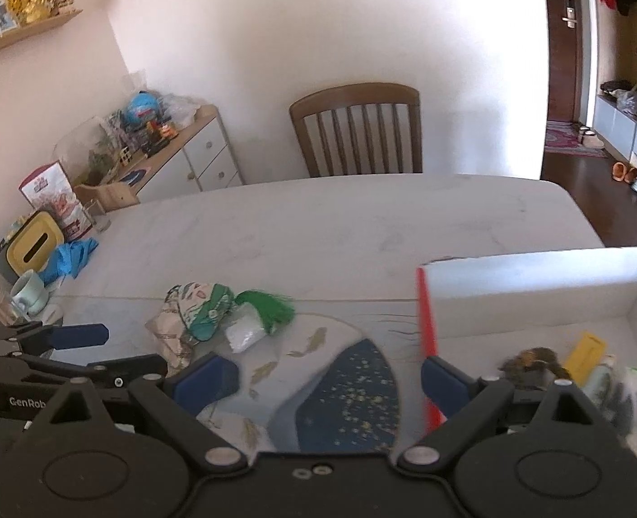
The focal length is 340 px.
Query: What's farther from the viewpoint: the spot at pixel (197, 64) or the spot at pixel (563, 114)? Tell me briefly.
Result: The spot at pixel (563, 114) is deeper.
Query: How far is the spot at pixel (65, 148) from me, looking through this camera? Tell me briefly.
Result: 79.0 cm.
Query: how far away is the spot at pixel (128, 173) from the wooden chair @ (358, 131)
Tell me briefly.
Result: approx 80.3 cm
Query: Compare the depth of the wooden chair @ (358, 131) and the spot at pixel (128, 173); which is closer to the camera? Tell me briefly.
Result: I'd say the spot at pixel (128, 173).
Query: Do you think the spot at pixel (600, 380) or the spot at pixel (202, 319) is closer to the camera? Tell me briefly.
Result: The spot at pixel (600, 380) is closer.
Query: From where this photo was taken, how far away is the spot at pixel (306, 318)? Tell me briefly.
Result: I'd say 39.5 cm.
